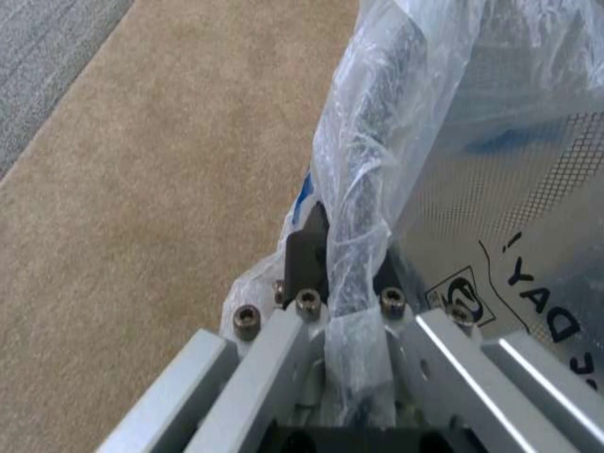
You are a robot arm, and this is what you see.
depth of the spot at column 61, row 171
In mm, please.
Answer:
419 millimeters
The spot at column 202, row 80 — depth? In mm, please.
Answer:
514 millimeters
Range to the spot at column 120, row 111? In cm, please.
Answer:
47.0 centimeters
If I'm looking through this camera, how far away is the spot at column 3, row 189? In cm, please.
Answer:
39.9 centimeters
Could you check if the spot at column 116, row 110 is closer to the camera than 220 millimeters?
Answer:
no
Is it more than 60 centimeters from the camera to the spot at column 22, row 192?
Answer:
no
